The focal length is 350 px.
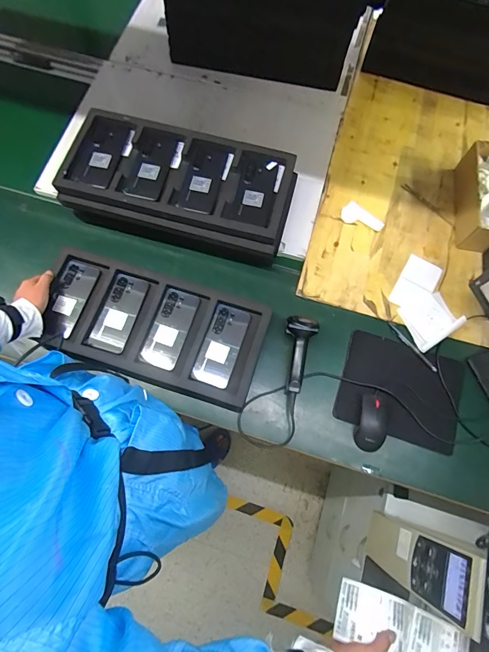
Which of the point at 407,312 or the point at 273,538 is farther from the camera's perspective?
the point at 273,538

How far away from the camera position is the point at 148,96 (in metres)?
1.052

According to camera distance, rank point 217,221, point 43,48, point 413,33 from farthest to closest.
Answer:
point 43,48 → point 413,33 → point 217,221

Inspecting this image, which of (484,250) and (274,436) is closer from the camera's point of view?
(274,436)

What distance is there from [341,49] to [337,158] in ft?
0.845

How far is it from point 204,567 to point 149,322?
3.521 feet

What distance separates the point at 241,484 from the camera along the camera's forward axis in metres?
1.375

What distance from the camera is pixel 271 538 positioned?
132.4 cm

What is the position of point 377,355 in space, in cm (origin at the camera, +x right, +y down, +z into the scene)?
(29.2, 6.5, 77.8)

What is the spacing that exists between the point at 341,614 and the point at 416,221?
83.8 centimetres

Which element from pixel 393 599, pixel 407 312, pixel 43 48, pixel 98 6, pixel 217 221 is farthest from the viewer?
pixel 98 6

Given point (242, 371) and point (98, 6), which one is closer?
point (242, 371)

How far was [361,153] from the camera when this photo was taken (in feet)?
3.138

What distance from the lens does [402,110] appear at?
1007mm

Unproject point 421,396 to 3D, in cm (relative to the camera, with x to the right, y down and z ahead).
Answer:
(37.3, 14.9, 74.9)

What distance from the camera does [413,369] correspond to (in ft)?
2.504

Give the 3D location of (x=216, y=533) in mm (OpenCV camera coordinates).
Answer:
(-105, 778, 1333)

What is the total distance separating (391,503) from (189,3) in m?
1.390

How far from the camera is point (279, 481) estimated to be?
139.0cm

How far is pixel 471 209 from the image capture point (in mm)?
831

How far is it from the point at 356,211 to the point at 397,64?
1.696 feet

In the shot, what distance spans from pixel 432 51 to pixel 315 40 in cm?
33.3

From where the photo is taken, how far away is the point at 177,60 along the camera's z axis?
107.9 cm
